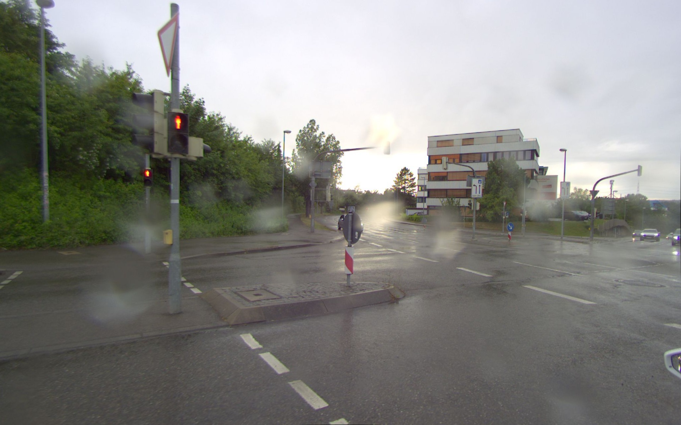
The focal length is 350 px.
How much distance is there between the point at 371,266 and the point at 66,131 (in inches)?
613

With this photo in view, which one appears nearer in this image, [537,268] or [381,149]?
[537,268]

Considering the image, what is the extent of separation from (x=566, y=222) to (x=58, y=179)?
58853 millimetres

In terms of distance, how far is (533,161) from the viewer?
59791mm

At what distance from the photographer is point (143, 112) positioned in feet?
15.5

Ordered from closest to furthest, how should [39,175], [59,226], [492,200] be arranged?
[59,226] < [39,175] < [492,200]

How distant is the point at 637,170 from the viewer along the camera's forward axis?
99.3 feet

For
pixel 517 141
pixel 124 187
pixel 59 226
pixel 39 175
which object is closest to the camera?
pixel 59 226

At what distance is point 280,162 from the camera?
148 ft

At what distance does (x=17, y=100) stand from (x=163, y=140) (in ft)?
47.3

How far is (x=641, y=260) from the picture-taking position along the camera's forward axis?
14.0 metres

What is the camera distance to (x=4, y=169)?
1332 cm

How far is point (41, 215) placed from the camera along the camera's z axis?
40.0 feet

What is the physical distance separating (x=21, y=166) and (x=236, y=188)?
50.5 ft

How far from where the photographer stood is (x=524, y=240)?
23694mm

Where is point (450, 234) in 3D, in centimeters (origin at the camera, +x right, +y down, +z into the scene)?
(875, 152, 2841)

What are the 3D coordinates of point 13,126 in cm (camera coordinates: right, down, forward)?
(-1294, -333, 1372)

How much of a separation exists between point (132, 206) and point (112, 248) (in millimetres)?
2727

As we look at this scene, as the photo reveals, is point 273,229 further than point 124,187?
Yes

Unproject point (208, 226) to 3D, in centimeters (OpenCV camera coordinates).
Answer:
(-714, 56, 1845)

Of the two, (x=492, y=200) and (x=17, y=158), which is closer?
(x=17, y=158)

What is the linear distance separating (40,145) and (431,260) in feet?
53.6

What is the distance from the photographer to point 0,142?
44.1 feet
